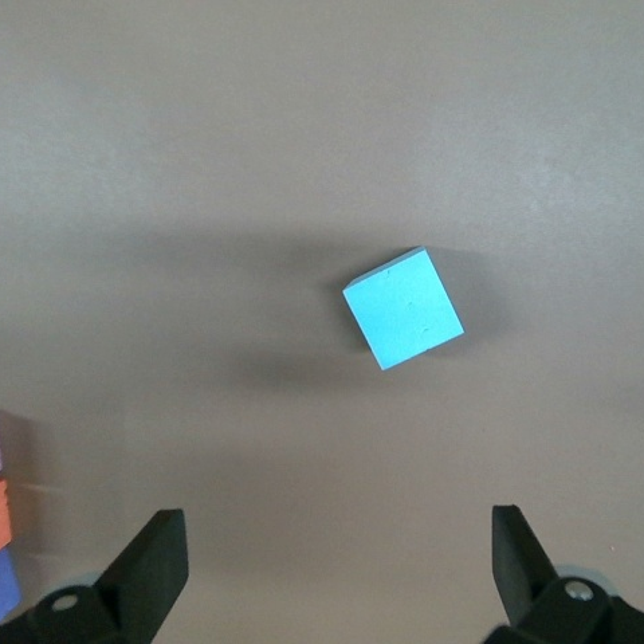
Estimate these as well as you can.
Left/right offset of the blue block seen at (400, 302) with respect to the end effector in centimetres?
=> Right: 2.9 cm
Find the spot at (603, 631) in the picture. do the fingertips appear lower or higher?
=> Higher
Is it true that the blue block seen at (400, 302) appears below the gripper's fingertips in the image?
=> No
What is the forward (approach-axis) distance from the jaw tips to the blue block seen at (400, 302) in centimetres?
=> 17.3 cm
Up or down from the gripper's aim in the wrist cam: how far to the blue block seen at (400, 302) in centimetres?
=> Up: 5.4 cm
